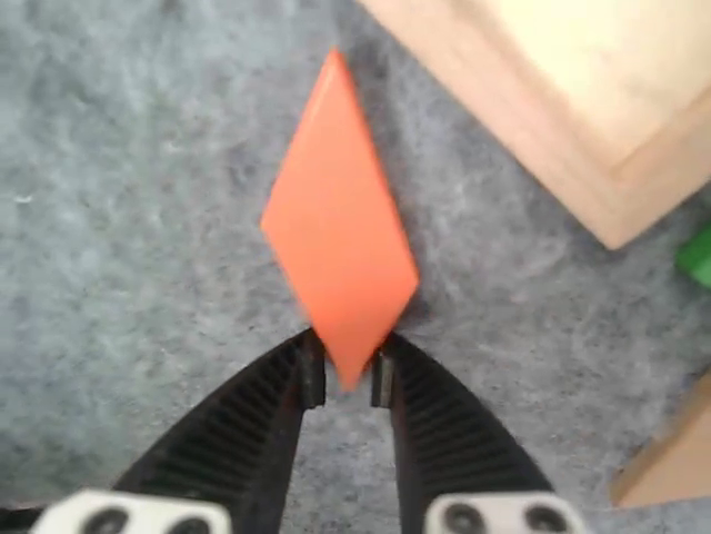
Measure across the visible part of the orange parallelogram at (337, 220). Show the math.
Actual span ≈ 2.6 cm
Endpoints: (271, 244), (394, 201)
Span in the image = √((394 − 271)² + (244 − 201)²) = 130 px
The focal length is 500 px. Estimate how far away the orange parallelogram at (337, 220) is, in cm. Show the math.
Depth = focal length × actual span ÷ span in the image = 500 × 2.6 ÷ 130 = 10.0 cm
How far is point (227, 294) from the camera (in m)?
0.114
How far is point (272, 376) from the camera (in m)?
0.104
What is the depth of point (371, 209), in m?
0.094
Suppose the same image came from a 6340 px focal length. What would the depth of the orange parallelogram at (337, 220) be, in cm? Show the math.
Depth = focal length × actual span ÷ span in the image = 6340 × 2.6 ÷ 130 = 126.8 cm
